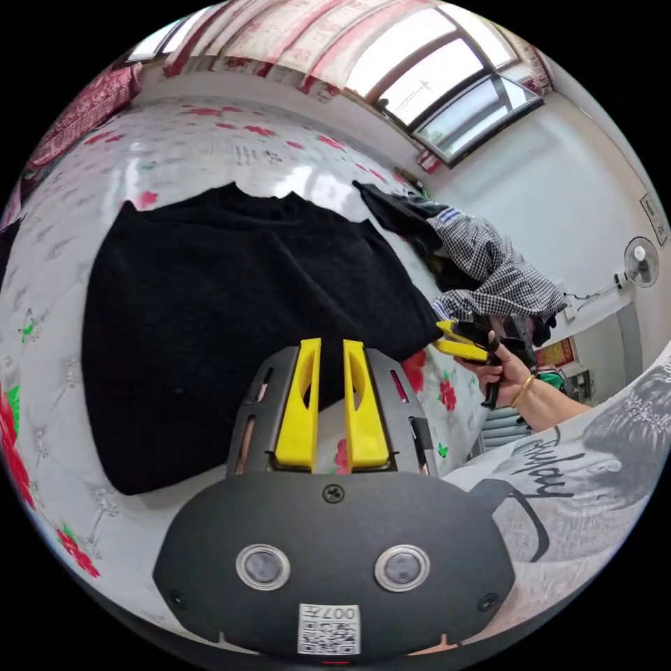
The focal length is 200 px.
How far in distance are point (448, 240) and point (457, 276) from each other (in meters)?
0.132

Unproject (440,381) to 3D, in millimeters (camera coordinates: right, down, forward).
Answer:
(234, 94, 412)

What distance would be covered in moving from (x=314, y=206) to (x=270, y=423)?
0.442 meters

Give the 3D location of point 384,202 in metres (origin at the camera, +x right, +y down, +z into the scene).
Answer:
(0.163, -0.502, 0.601)

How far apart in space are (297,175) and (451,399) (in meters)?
0.748

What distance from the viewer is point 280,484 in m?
0.047

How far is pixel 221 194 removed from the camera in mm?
237

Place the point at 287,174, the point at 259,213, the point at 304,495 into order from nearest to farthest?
the point at 304,495 < the point at 259,213 < the point at 287,174

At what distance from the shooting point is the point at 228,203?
255 millimetres

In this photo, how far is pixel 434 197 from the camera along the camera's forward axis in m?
1.601

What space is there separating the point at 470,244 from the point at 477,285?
15.3 cm

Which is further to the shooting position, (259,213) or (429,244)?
(429,244)

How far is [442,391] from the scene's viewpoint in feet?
1.316

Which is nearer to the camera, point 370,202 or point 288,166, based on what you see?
point 288,166

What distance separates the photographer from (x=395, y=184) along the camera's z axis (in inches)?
43.00

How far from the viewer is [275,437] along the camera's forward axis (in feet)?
0.215

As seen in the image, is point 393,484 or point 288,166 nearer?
point 393,484

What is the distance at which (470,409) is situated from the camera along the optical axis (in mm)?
459

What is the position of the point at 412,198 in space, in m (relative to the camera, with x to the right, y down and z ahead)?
(0.377, -0.734, 0.823)

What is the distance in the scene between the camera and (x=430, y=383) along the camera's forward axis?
0.386 meters

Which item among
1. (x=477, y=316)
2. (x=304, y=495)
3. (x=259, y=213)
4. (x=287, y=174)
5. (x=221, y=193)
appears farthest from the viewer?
(x=477, y=316)

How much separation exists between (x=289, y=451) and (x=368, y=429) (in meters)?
0.031
